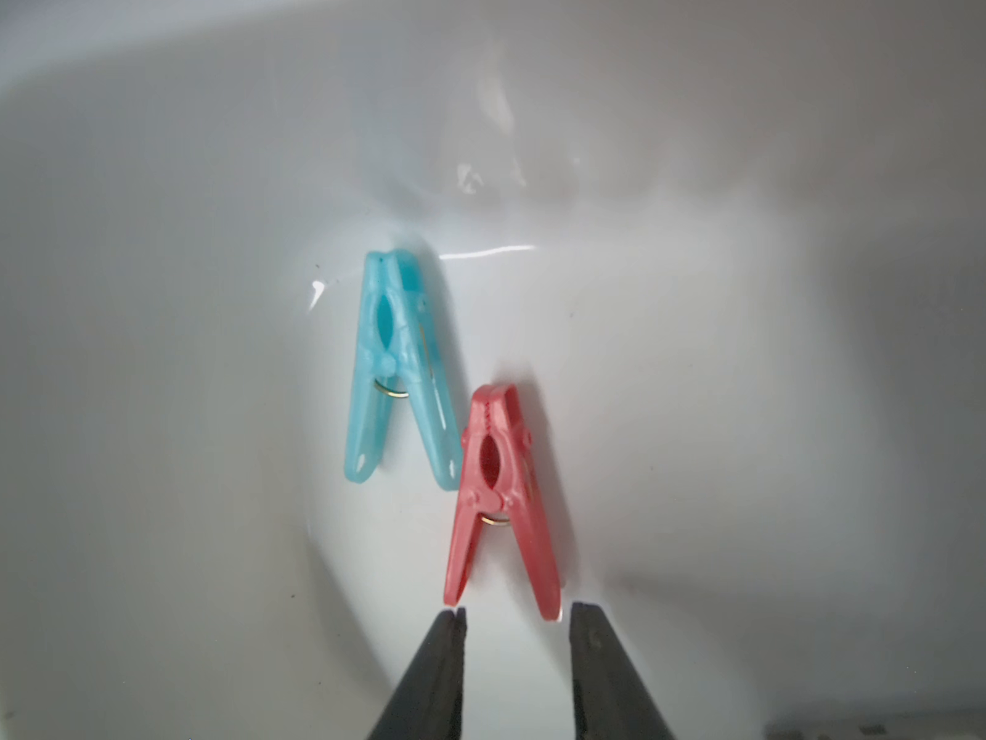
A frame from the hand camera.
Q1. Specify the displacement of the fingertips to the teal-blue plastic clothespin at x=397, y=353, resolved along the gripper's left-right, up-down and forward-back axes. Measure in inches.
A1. Left: 1.0in, up: 1.9in and forward: 1.2in.

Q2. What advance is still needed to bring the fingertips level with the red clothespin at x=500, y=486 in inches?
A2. Around 0.6in.

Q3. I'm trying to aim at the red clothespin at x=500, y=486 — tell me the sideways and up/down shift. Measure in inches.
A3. Left: 0.0in and up: 0.9in.

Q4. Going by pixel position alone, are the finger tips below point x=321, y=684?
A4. No.

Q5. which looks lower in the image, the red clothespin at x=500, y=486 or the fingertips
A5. The fingertips.

